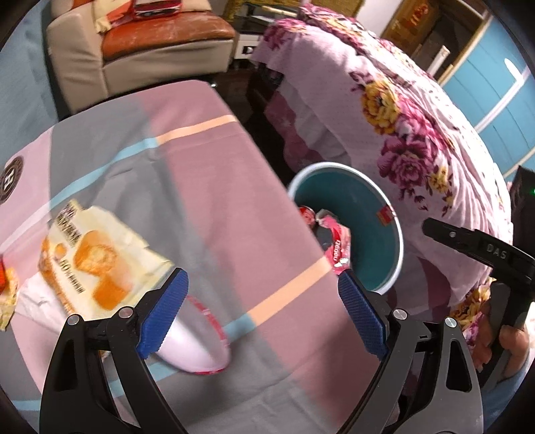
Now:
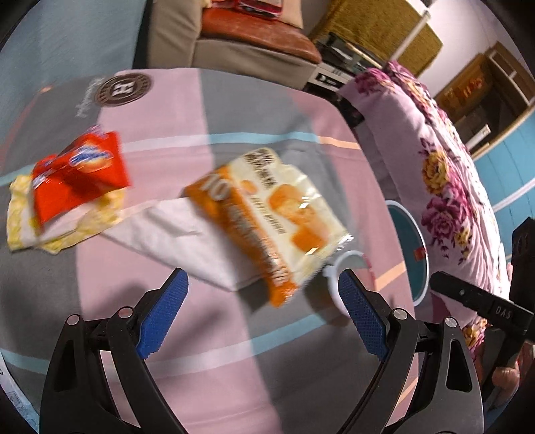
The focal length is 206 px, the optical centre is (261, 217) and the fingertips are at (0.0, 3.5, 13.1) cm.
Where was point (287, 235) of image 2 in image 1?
[88, 292]
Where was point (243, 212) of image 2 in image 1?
[54, 280]
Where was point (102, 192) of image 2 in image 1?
[4, 285]
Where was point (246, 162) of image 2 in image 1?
[57, 224]
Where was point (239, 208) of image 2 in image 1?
[52, 276]
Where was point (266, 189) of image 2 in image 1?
[73, 246]
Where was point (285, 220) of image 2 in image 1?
[86, 276]
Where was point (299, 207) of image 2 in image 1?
[102, 254]
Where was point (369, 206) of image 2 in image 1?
[233, 201]
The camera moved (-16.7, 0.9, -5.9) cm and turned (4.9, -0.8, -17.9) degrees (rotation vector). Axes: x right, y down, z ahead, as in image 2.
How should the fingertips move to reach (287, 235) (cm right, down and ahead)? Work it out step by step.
Match in image 1: (88, 292)
Lens distortion: too large to triangulate
Estimated depth ≈ 16.3 cm
Right of the camera = (x - centre x) · depth / focal length = (287 - 261) · 16.3 / 206 = 2.1 cm
Down from the camera = (y - centre y) · depth / focal length = (235 - 217) · 16.3 / 206 = 1.4 cm
Offset = (right, down, depth) - fingertips = (2.1, 1.4, 16.3) - (0.0, 3.5, 13.1) = (2.1, -2.1, 3.2) cm
If I closed now, would that point be between the fingertips? no
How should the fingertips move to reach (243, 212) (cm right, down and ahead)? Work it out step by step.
Match in image 1: (54, 280)
Lens distortion: too large to triangulate
Estimated depth ≈ 15.5 cm
Right of the camera = (x - centre x) · depth / focal length = (243 - 261) · 15.5 / 206 = -1.4 cm
Down from the camera = (y - centre y) · depth / focal length = (212 - 217) · 15.5 / 206 = -0.4 cm
Offset = (right, down, depth) - fingertips = (-1.4, -0.4, 15.5) - (0.0, 3.5, 13.1) = (-1.4, -3.9, 2.4) cm
If I closed now, would that point be between the fingertips? no
